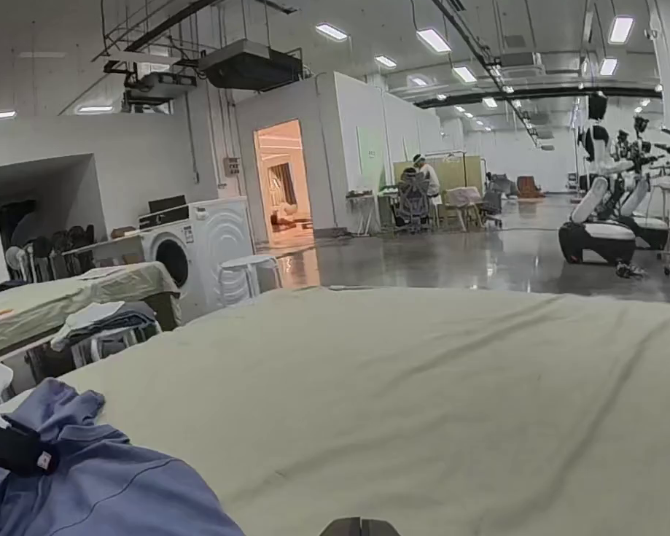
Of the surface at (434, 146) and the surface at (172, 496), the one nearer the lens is the surface at (172, 496).
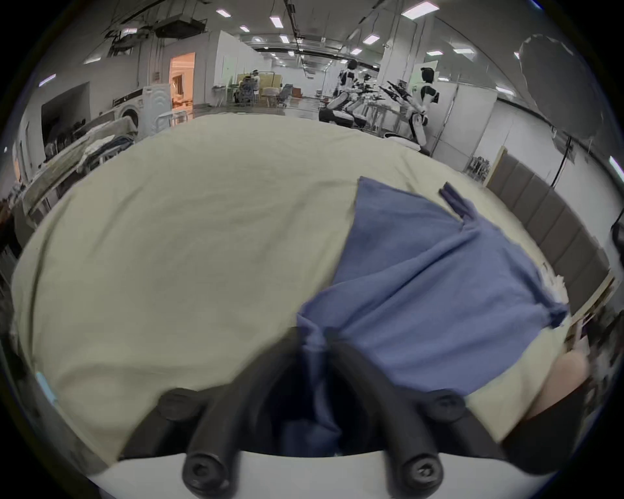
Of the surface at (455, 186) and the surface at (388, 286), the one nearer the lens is the surface at (388, 286).
